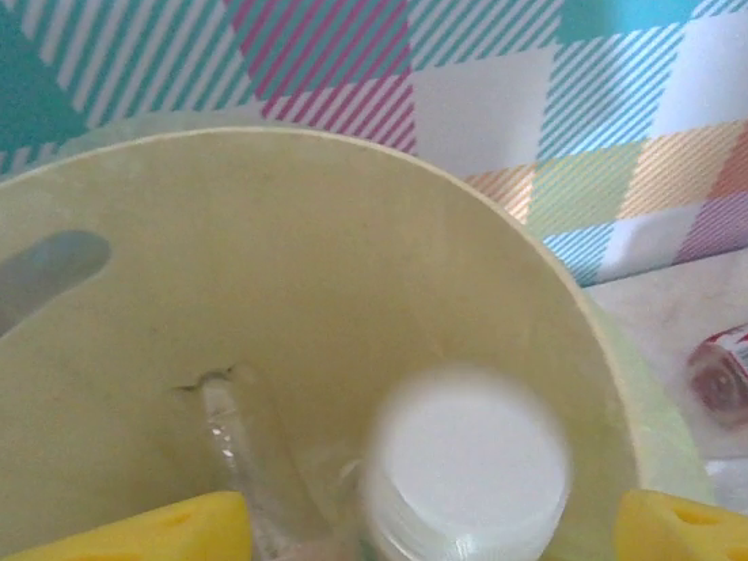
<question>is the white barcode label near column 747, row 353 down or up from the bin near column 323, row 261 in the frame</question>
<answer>Down</answer>
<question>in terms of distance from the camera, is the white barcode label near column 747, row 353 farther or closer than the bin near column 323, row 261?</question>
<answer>Farther</answer>
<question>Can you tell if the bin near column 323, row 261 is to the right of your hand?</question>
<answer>No</answer>
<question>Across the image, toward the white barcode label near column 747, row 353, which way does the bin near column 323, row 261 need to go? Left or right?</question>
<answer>Right</answer>
